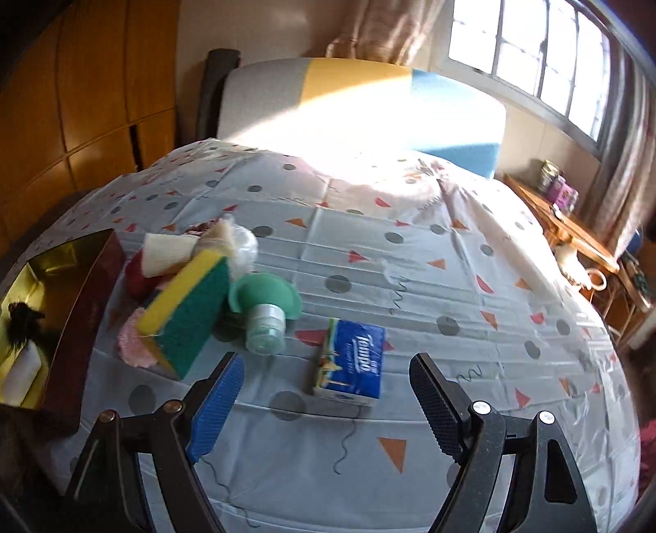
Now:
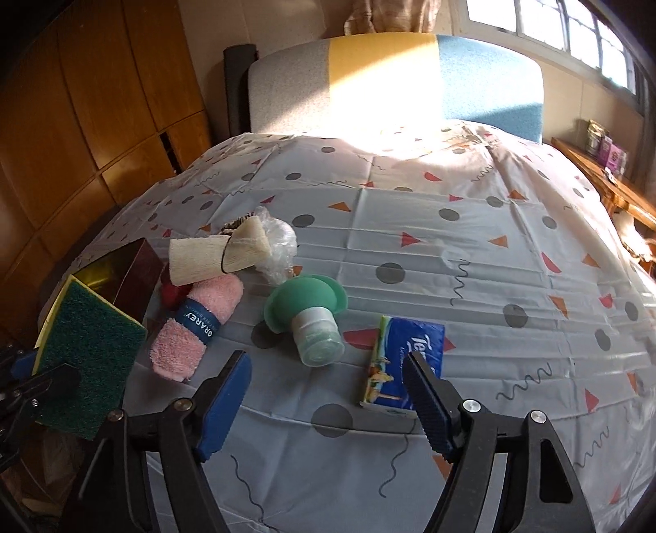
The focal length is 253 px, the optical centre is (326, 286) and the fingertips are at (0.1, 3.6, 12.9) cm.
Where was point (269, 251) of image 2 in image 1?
[235, 253]
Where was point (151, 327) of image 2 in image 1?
[114, 316]
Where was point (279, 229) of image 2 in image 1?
[244, 236]
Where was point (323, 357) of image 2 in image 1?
[265, 347]
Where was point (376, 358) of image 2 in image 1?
[326, 351]
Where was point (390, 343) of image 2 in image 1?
[339, 340]
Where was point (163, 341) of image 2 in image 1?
[132, 328]
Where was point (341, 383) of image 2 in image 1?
[293, 373]
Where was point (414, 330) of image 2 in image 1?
[359, 330]
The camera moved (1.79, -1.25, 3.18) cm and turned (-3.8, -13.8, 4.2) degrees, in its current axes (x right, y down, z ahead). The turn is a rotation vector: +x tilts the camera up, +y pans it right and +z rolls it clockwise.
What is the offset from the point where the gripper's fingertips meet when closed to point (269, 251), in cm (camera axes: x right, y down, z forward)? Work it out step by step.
Same point in image 1: (235, 253)
Lens distortion: too large to triangulate
Depth ~ 22.1 cm
Right of the camera = (x - centre x) * depth / focal length = (269 - 326) * 22.1 / 253 = -5.0 cm
Down from the camera = (y - centre y) * depth / focal length = (251 - 286) * 22.1 / 253 = -3.1 cm
From the fingertips = (right, down, depth) - fingertips = (-5.0, -3.1, 22.1) - (0.1, 3.6, 12.9) = (-5.1, -6.7, 9.2) cm
Would the fingertips close on that exact spot? no
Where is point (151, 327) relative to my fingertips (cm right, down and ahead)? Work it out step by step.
Same point in image 1: (114, 316)
Lens distortion: too large to triangulate
Depth ~ 25.0 cm
Right of the camera ~ -21.3 cm
Down from the camera ~ 5.0 cm
From the fingertips = (right, down, depth) - fingertips = (-21.3, 5.0, 25.0) - (0.1, 3.6, 12.9) = (-21.4, 1.4, 12.1) cm
Would the fingertips close on that exact spot? no
